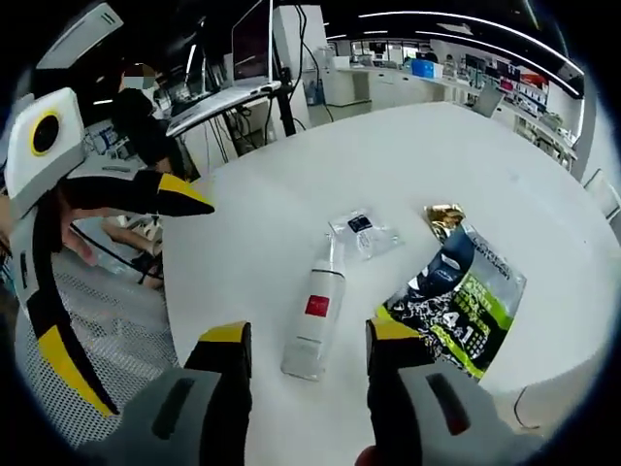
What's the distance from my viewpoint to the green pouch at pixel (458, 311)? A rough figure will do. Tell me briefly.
The green pouch at pixel (458, 311) lies at roughly 13 cm from the camera.

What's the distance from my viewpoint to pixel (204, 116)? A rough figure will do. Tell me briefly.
Pixel (204, 116) lies at roughly 32 cm from the camera.

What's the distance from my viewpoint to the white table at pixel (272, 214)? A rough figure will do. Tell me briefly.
The white table at pixel (272, 214) lies at roughly 26 cm from the camera.

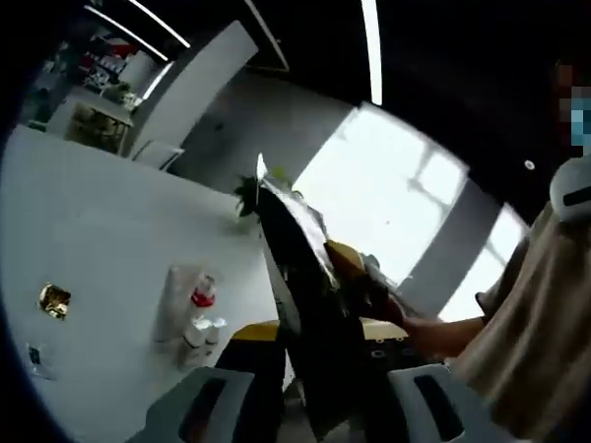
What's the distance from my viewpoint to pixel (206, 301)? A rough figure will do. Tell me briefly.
Pixel (206, 301) lies at roughly 27 cm from the camera.

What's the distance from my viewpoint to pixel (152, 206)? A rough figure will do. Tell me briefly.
Pixel (152, 206) lies at roughly 63 cm from the camera.

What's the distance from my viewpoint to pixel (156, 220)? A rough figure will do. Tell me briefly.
Pixel (156, 220) lies at roughly 58 cm from the camera.

